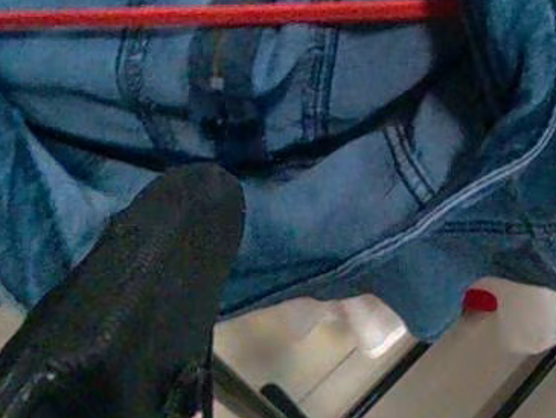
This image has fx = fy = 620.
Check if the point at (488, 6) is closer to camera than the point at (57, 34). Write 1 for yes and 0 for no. 1
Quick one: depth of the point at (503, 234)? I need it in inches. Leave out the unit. 10.6
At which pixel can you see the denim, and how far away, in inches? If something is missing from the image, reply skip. (331, 153), 10.3 inches
